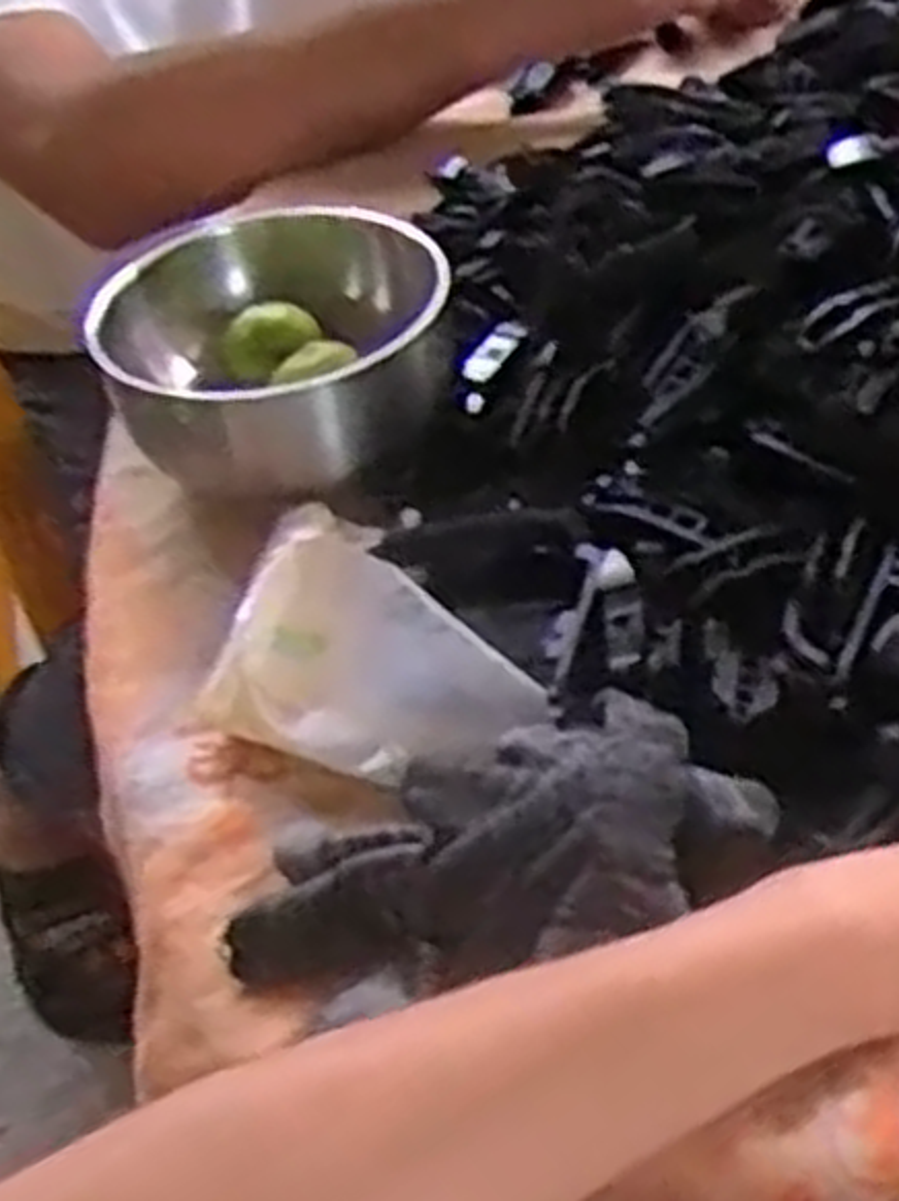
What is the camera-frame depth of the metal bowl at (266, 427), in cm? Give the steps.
Edges: (85, 347), (449, 347)
Actual span across the view ≈ 13.6 cm
Span in pixels = 449 − 85 = 364 px
Focal length ≈ 1530 px
Distance = focal length × actual span ÷ span in pixels = 1530 × 13.6 ÷ 364 = 57.2 cm
